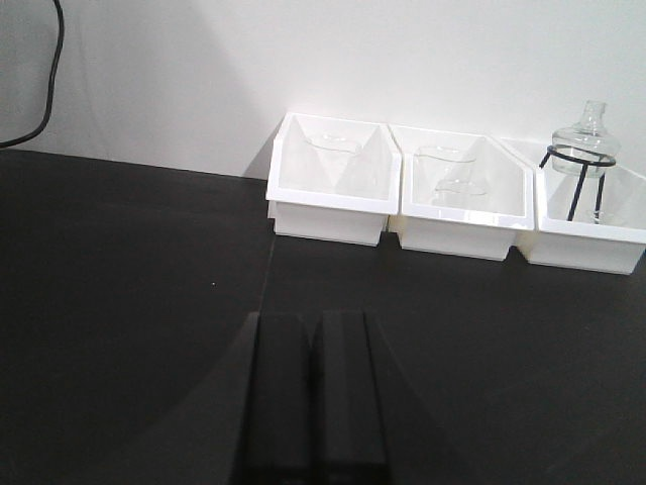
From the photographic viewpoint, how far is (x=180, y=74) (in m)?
0.743

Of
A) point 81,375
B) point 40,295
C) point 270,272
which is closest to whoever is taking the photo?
point 81,375

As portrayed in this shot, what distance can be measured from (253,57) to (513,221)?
0.425 meters

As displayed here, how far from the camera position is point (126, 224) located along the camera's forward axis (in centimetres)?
59.3

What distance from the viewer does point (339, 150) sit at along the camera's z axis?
74.6 centimetres

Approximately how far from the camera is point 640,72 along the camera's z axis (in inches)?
28.70

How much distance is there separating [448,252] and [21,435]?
476mm

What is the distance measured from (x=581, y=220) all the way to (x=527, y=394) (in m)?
0.346

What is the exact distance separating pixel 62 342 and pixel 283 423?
1.214ft

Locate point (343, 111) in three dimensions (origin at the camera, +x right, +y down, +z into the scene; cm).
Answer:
(5.0, -16.7, 76.1)

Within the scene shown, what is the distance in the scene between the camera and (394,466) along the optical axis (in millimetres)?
68

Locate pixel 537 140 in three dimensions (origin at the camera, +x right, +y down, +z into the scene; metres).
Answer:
(0.349, -0.123, 0.774)

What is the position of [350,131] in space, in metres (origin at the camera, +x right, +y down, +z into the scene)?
(0.060, -0.135, 0.754)

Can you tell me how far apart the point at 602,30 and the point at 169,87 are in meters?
0.626

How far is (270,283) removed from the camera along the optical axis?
0.506 m

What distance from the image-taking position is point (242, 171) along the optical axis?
0.805m

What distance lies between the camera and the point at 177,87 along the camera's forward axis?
751mm

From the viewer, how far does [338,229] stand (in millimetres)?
609

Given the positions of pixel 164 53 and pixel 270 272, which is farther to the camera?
pixel 164 53

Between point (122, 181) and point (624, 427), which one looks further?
point (122, 181)

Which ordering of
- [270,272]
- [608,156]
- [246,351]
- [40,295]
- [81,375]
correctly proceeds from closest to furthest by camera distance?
[246,351]
[81,375]
[40,295]
[270,272]
[608,156]

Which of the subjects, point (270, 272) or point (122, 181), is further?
point (122, 181)

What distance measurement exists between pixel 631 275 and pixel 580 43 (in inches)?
13.03
